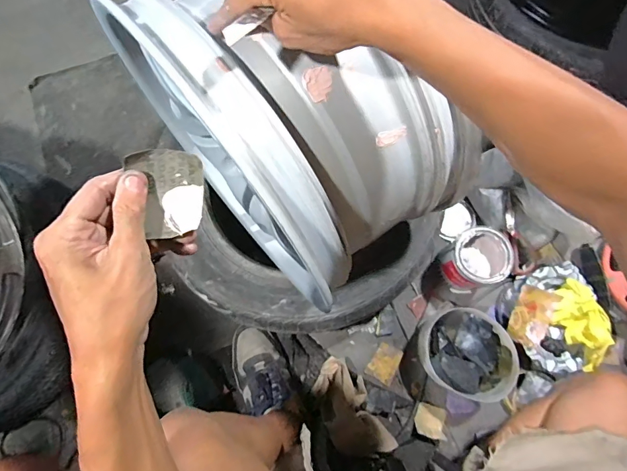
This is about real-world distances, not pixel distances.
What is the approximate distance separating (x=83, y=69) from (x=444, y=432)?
1.204 m

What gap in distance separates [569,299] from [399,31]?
2.254 ft

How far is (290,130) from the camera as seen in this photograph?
37.1 cm

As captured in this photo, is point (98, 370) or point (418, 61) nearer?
point (98, 370)

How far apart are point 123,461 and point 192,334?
1.973 ft

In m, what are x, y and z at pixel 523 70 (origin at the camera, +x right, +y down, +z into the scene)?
(0.146, -0.115, 0.272)

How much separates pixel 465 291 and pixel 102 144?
87.8cm

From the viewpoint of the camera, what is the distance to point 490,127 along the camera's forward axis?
305 millimetres

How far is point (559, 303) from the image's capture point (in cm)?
75.2

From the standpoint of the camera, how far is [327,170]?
392 mm

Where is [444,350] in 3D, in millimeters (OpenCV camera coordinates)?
(246, 215, 749)

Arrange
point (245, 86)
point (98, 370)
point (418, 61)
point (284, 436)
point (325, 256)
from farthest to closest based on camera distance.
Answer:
point (284, 436), point (325, 256), point (245, 86), point (418, 61), point (98, 370)

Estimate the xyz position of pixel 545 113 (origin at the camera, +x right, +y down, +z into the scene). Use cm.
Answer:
(16.3, -8.6, 27.6)

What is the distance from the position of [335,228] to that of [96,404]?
24.4 cm

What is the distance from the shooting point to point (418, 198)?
1.617ft

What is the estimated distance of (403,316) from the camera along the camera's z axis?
818mm

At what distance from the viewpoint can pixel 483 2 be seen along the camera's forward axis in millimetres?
835

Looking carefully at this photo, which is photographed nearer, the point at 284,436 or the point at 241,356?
the point at 284,436

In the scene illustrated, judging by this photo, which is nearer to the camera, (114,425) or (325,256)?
(114,425)

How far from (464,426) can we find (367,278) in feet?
1.210

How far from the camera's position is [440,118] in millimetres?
408

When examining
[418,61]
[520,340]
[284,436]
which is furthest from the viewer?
[520,340]

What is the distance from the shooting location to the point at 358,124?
0.385 meters
